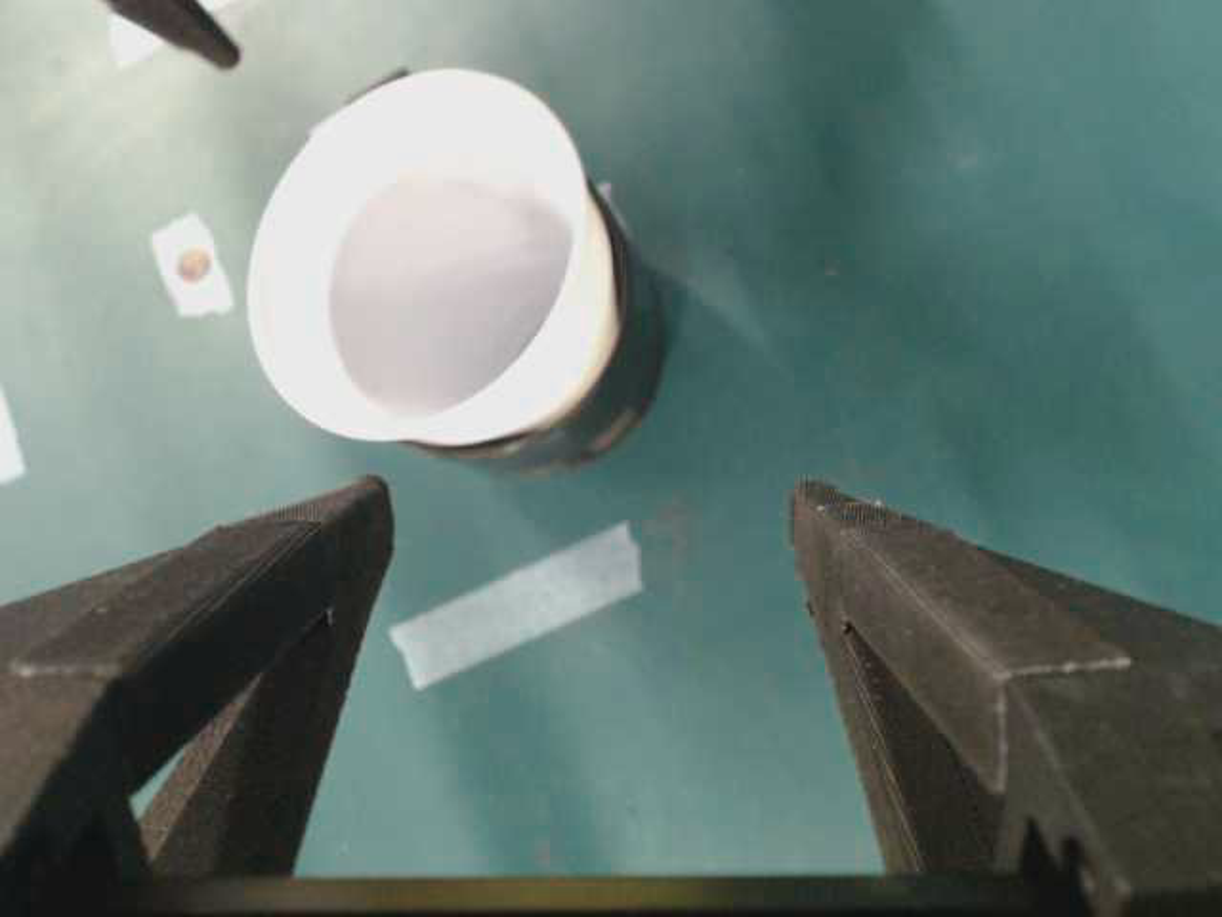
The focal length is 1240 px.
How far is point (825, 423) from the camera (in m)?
0.324
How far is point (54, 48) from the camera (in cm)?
38.1
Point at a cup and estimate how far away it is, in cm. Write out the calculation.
Pixel: (447, 297)
Opposite edges: (259, 227), (648, 297)
Span in pixels = sqrt((648 - 259)**2 + (297 - 227)**2) = 395 px
Real span ~ 9.0 cm
Depth = focal length * real span / span in pixels = 1240 * 9.0 / 395 = 28.3 cm
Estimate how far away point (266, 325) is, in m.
0.267
